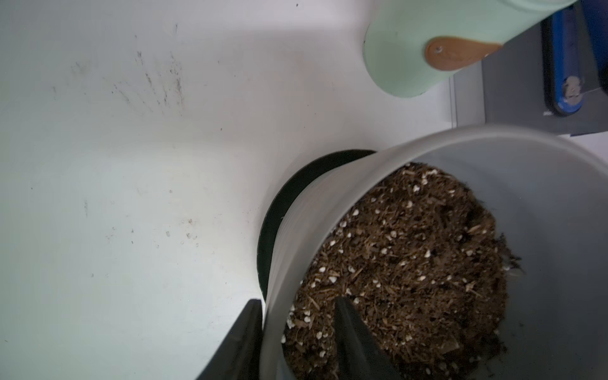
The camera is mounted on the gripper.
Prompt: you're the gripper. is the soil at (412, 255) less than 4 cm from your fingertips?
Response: nope

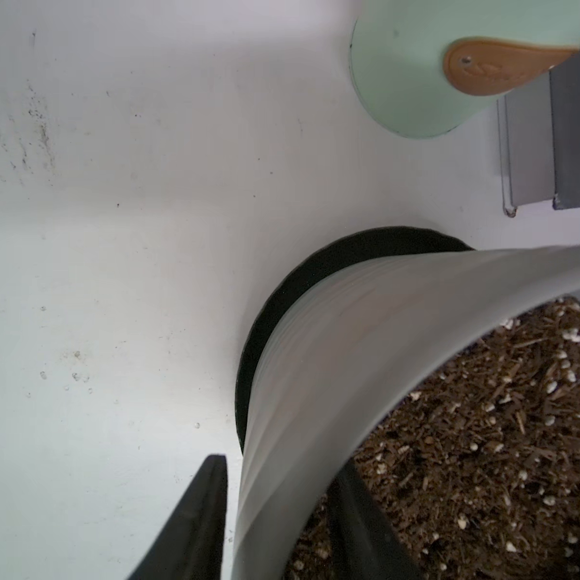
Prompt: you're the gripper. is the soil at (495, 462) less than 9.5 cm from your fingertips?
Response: nope

